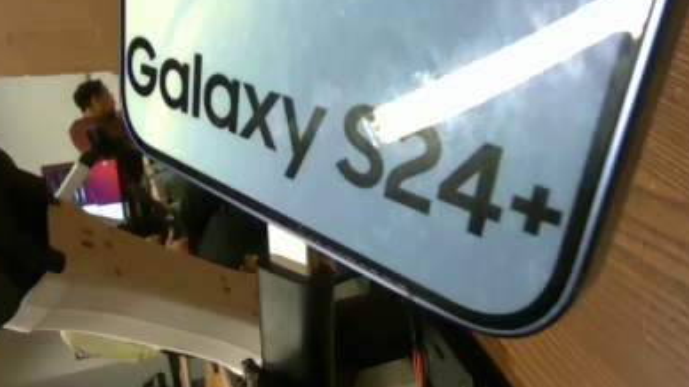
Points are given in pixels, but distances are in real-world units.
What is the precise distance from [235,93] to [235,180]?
12mm

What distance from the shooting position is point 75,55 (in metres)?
0.753

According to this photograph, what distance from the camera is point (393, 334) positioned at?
19.38 inches

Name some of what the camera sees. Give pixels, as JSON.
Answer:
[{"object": "connector", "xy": [293, 318]}]

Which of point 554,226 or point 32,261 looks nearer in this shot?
point 554,226

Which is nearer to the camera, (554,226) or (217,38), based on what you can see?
(554,226)

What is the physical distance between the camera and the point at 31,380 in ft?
12.894

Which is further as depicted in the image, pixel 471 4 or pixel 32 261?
pixel 32 261

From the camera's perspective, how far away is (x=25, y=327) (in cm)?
29.1

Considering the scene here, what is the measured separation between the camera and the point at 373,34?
0.061 m

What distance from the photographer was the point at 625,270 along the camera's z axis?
327mm

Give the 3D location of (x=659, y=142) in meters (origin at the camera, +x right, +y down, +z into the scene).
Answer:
(0.158, -0.026, 0.297)

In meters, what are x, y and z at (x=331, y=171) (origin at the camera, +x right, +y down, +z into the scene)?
(-0.002, -0.003, 0.067)

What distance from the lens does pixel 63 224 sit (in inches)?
11.84

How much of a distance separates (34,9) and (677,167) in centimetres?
72.4

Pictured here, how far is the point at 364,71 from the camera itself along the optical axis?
0.203 feet

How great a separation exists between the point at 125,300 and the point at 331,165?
289 mm

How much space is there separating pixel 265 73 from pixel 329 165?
0.57 inches
